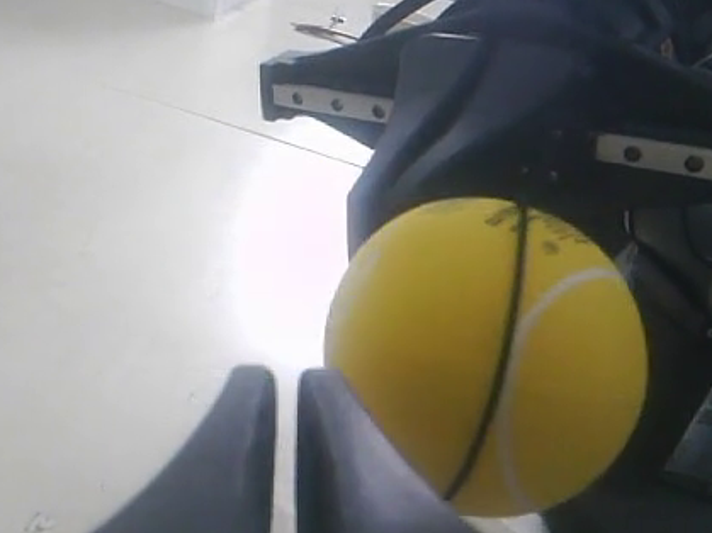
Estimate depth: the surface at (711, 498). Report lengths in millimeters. approximately 467 millimeters
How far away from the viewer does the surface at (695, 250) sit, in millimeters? approximately 411 millimeters
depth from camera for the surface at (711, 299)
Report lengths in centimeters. approximately 41.3 centimeters
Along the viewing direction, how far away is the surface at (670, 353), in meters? approximately 0.439 meters
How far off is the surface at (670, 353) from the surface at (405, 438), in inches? approximately 12.6 inches
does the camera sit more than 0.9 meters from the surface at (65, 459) no
